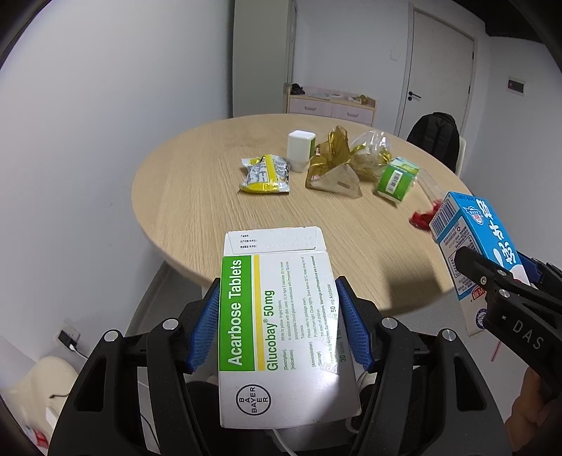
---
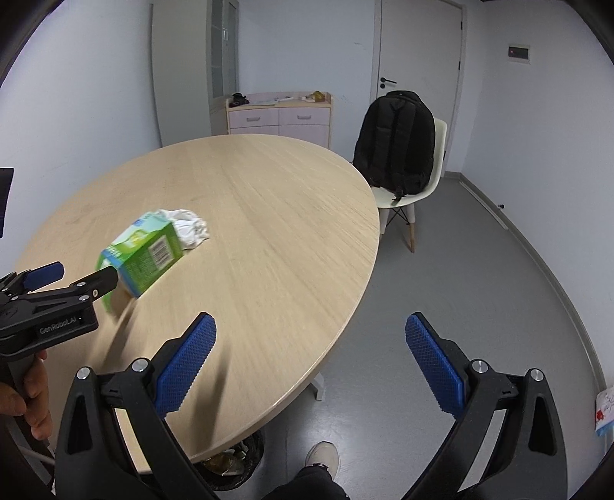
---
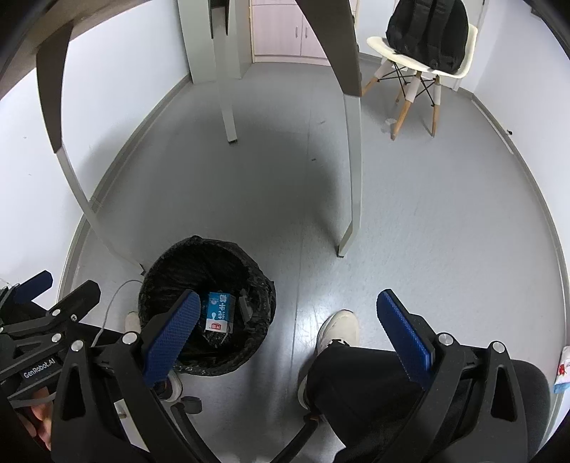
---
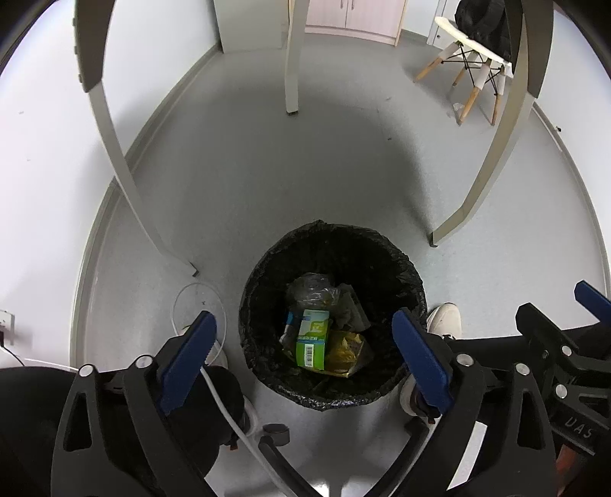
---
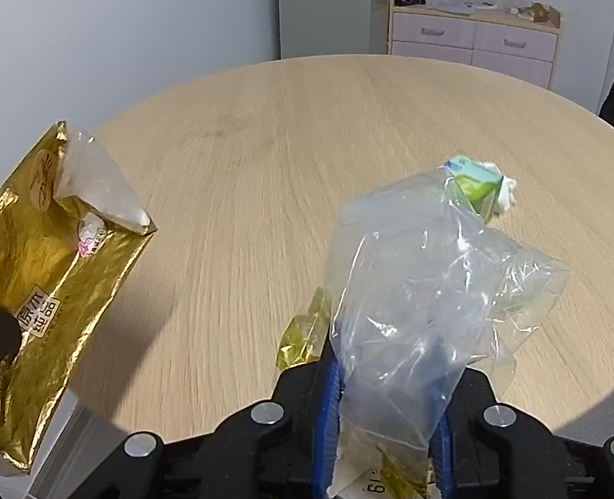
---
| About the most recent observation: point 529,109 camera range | 22 in |
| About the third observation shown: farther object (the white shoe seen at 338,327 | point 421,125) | Point 421,125 |
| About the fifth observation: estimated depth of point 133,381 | 10 in |
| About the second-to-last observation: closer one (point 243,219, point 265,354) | Point 265,354 |
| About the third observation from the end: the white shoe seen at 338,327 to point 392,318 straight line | 18 in |
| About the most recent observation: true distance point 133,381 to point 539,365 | 10 in |
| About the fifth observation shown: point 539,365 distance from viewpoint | 9 in |
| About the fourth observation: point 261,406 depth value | 18 in |
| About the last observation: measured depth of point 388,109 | 22 in |
